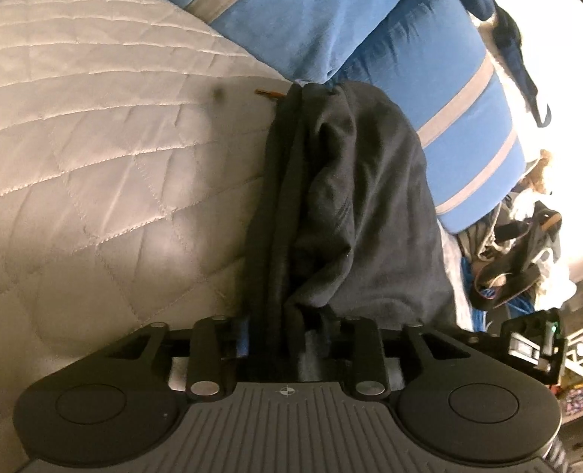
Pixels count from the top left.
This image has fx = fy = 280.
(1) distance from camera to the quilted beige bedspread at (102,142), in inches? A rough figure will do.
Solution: 5 inches
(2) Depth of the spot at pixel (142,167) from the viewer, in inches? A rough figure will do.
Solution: 5 inches
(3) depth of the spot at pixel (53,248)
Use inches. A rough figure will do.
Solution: 3 inches
